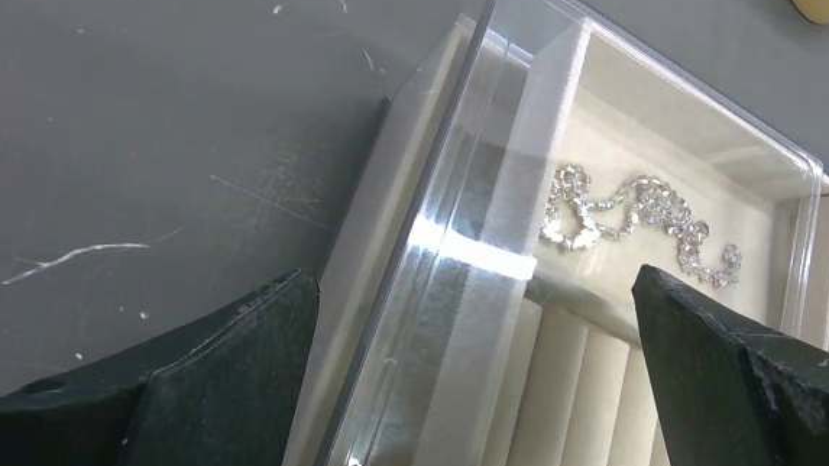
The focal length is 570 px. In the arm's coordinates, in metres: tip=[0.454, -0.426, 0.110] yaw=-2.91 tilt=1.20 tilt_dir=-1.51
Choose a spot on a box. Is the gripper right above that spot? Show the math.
Box: pixel (554, 90)
Where the gripper would land: (474, 283)
Gap right in the image ~ 0.019 m
Gap up in the image ~ 0.054 m
Image right, in the arm's axes = (cos(yaw), sin(yaw)) = (cos(-2.91), sin(-2.91)) = (-0.973, -0.230)
Image up, in the arm's axes = (-sin(yaw), cos(yaw)) = (0.230, -0.973)
Move = gap right * image right + gap up * image up = 0.019 * (-0.973, -0.230) + 0.054 * (0.230, -0.973) = (-0.006, -0.057) m
Target = tip + move = (0.454, -0.426) + (-0.006, -0.057) = (0.448, -0.483) m
Length of the move = sqrt((-0.006)**2 + (-0.057)**2) = 0.057 m
Lined up (within 0.02 m)? 0.057 >= 0.02, so no
